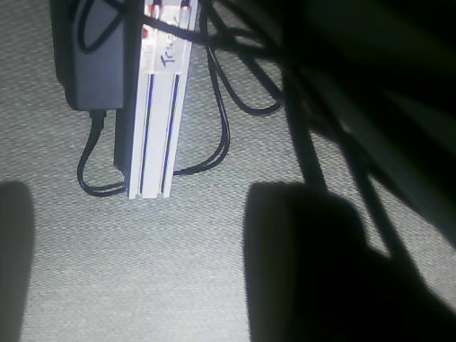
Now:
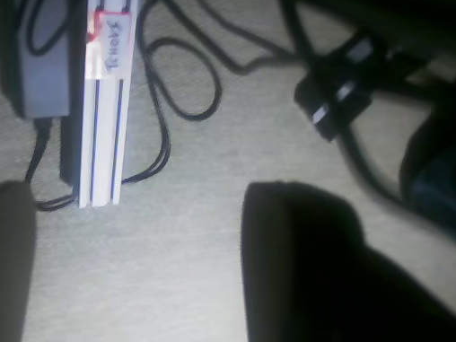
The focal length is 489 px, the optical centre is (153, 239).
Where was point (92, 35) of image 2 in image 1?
[147, 30]
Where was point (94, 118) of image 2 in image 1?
[148, 111]
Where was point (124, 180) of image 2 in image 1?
[177, 172]
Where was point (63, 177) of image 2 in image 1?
[117, 164]
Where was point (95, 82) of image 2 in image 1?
[150, 76]
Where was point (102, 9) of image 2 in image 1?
[159, 3]
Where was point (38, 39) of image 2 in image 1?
[88, 36]
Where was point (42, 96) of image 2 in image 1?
[93, 89]
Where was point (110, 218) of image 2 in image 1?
[163, 206]
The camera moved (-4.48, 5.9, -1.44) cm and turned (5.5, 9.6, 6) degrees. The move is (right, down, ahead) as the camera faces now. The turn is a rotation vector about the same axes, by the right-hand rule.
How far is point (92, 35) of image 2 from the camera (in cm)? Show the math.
Same point in image 1: (147, 30)
Lens distortion: small
With the camera's turn undone = (147, 30) rotated by (-5.5, -9.6, -6) degrees = (47, 86)
Shift in y = 86 - 35 = 51 px
Pixels from centre = 86 - 239 = -153 px
Depth = (focal length × move down - pixels from centre × move ahead) / shift = (489 × 5.9 - (-153) × (-1.44)) / 51 = (2885.1 - 220.32) / 51 = 2664.78 / 51 = 52.3 cm
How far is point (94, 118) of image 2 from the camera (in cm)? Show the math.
Same point in image 1: (148, 111)
Lens distortion: small
With the camera's turn undone = (148, 111) rotated by (-5.5, -9.6, -6) degrees = (55, 164)
Shift in y = 164 - 118 = 46 px
Pixels from centre = 164 - 239 = -75 px
Depth = (focal length × move down - pixels from centre × move ahead) / shift = (489 × 5.9 - (-75) × (-1.44)) / 46 = (2885.1 - 108) / 46 = 2777.1 / 46 = 60.4 cm
